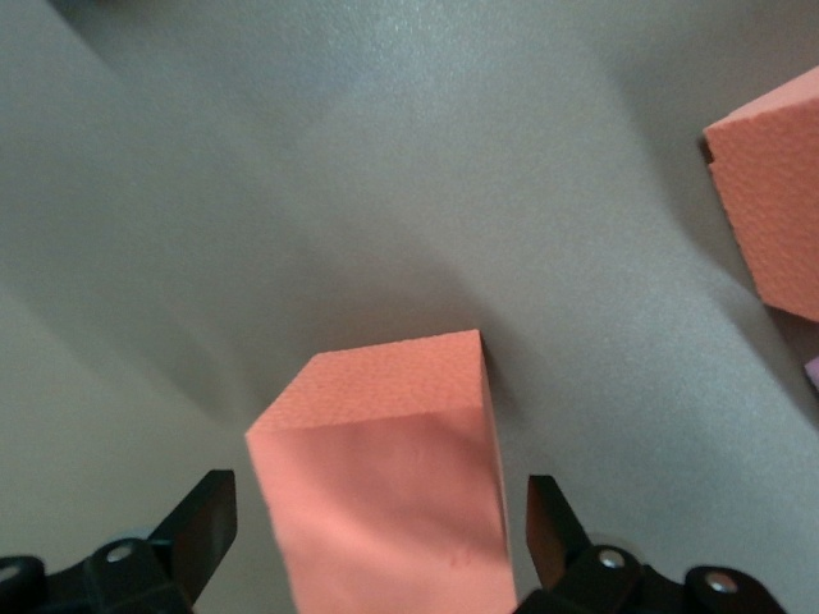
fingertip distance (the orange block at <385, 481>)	2 in
